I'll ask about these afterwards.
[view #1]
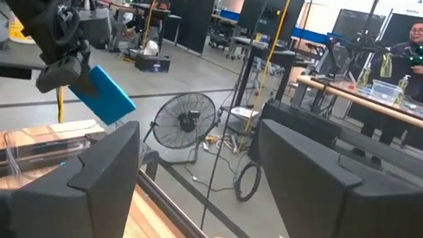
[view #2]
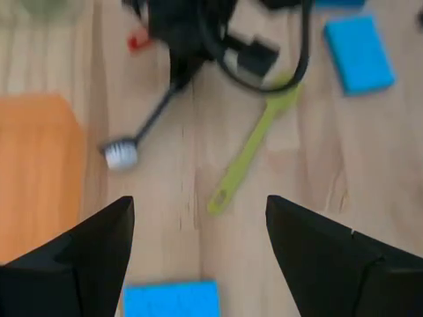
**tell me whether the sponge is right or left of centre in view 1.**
left

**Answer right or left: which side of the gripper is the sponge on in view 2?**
right

